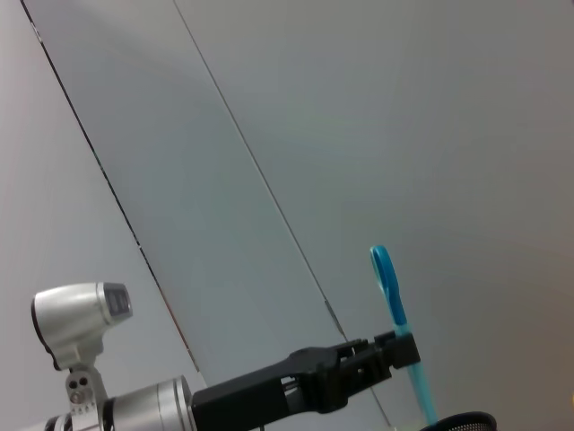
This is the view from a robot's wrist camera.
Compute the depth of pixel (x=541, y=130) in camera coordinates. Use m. 0.464 m
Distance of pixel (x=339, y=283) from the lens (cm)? 67.3 cm
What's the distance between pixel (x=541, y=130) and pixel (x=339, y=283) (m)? 0.302 m
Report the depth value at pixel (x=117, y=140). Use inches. 37.7 in
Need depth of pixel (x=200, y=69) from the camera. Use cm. 74.5 cm
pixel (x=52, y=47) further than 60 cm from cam yep
